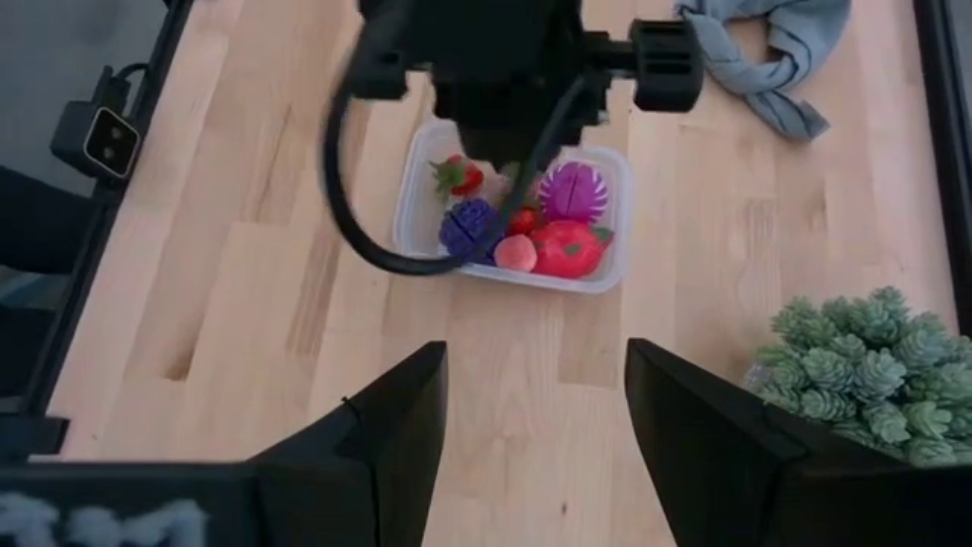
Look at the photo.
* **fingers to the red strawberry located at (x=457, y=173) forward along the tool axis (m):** 0.303
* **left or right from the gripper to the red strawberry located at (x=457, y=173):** left
